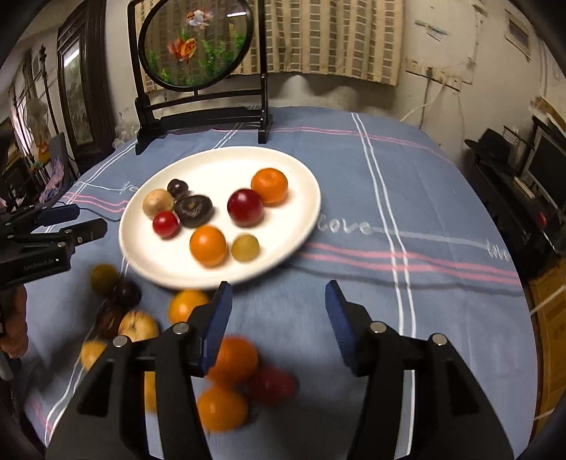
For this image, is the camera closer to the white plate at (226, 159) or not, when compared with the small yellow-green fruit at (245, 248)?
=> no
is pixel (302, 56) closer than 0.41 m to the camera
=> no
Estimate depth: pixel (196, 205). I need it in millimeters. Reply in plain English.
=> Pixel (196, 205) sits 244 mm from the camera.
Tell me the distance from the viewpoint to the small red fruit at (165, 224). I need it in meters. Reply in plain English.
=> From the lens, the small red fruit at (165, 224) is about 0.225 m away.
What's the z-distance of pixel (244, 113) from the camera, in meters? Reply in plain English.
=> The camera sees pixel (244, 113) at a depth of 0.456 m.
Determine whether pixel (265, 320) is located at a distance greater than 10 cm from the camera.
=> yes
